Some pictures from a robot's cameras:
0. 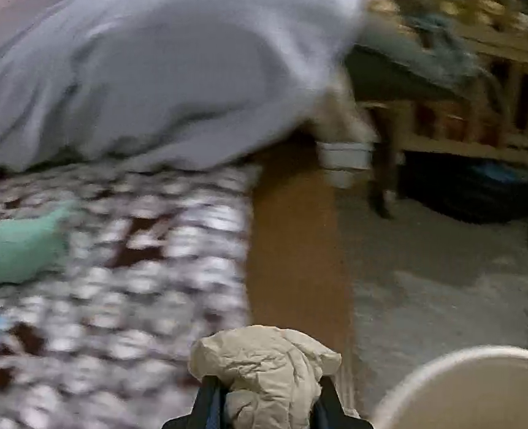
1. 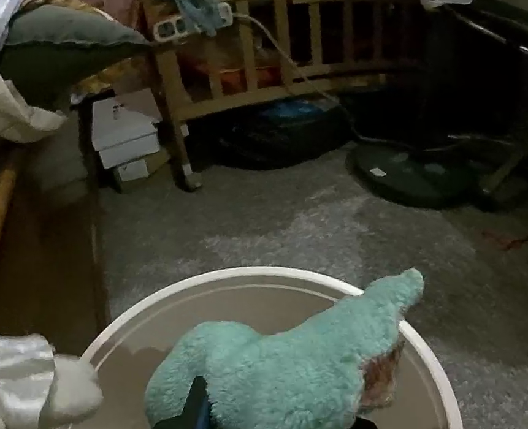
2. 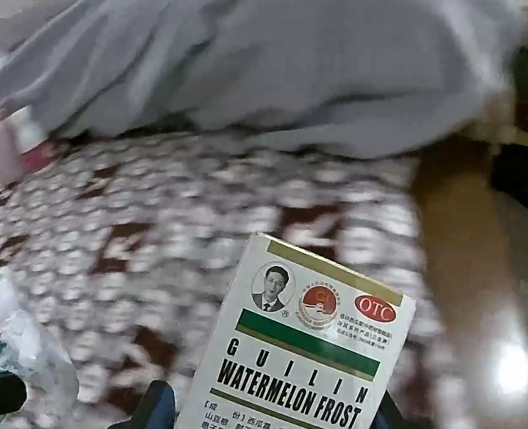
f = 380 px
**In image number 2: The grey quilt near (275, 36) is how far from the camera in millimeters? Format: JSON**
{"estimate_mm": 256}

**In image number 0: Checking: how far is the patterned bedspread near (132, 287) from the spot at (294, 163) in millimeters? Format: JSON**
{"estimate_mm": 198}

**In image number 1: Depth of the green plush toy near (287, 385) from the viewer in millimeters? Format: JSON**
{"estimate_mm": 78}

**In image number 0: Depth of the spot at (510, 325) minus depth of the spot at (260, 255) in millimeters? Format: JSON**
{"estimate_mm": 415}

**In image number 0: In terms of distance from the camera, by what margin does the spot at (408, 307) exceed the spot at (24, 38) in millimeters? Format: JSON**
{"estimate_mm": 354}

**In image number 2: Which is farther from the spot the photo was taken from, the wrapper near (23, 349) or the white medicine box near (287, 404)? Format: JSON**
{"estimate": "wrapper"}

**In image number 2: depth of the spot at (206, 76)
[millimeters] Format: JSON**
{"estimate_mm": 308}

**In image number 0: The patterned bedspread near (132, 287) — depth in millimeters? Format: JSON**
{"estimate_mm": 250}

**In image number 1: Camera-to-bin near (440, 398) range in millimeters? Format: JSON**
{"estimate_mm": 189}

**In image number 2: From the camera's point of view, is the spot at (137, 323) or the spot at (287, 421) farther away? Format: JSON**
{"estimate": "spot at (137, 323)"}

